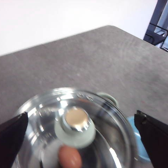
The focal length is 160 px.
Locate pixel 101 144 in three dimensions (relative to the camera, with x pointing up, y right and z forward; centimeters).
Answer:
(-14.5, 4.3, 38.6)

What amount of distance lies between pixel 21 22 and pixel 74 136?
0.582 meters

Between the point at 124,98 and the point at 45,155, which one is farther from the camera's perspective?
the point at 124,98

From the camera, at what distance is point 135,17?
1287mm

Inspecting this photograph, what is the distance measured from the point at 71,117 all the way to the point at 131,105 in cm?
35.2

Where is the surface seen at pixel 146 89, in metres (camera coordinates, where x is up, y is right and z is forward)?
(-0.020, 0.246, 0.635)

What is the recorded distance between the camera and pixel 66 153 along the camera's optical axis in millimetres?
323

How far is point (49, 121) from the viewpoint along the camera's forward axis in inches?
14.42

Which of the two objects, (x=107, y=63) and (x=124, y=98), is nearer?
(x=124, y=98)

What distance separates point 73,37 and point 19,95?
0.490 metres

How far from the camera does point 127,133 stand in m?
0.324

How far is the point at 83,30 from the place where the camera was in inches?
37.40

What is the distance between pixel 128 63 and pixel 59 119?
22.27 inches

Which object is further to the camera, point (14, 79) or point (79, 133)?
point (14, 79)

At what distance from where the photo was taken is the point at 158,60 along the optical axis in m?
0.814

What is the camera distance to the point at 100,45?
2.809ft

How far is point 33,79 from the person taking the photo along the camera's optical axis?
593 millimetres
